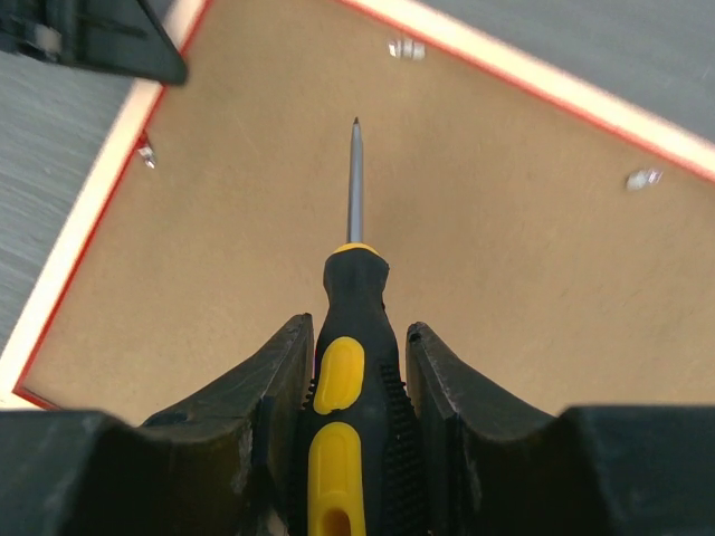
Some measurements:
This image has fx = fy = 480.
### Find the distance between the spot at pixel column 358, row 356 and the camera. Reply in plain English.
As far as I can tell, the spot at pixel column 358, row 356 is 11.9 centimetres from the camera.

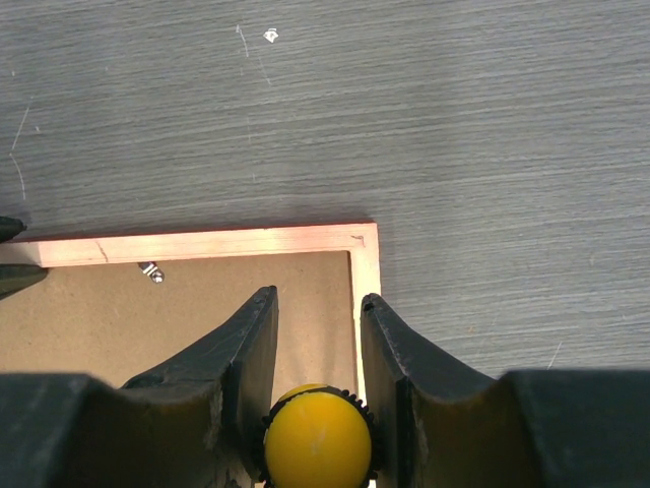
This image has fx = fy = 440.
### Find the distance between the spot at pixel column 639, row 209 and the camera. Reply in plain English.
As far as I can tell, the spot at pixel column 639, row 209 is 25.7 centimetres from the camera.

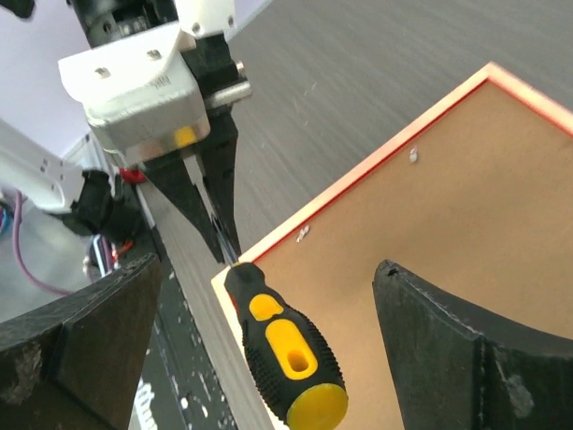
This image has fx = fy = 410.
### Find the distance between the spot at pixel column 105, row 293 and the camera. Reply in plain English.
As far as I can tell, the spot at pixel column 105, row 293 is 10.5 centimetres from the camera.

